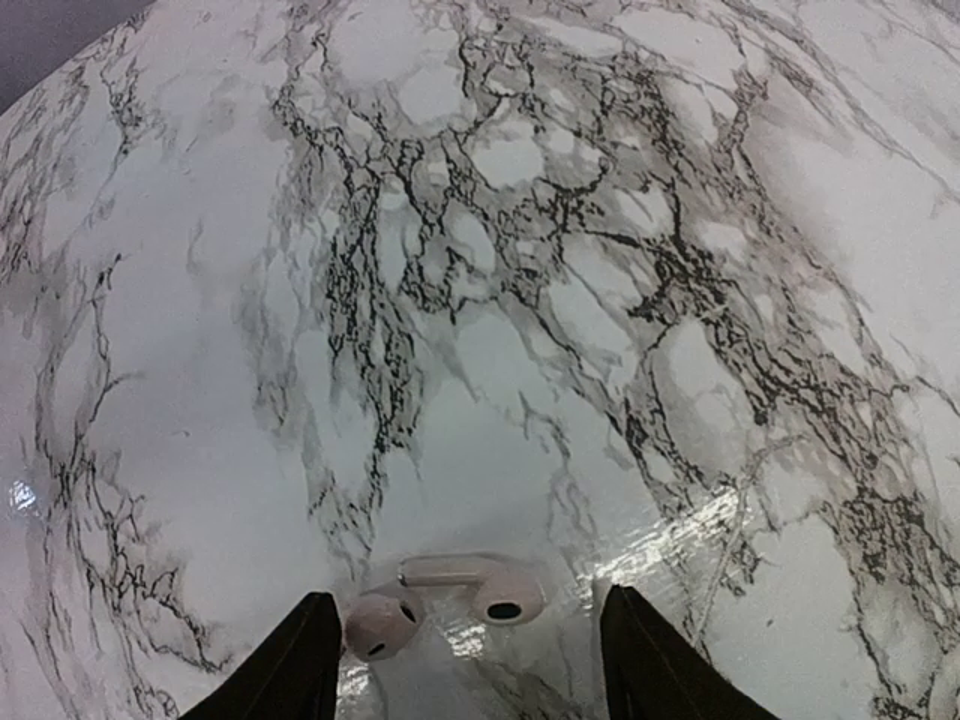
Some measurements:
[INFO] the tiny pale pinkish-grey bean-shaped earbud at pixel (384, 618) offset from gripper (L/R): Left: 1.9 centimetres
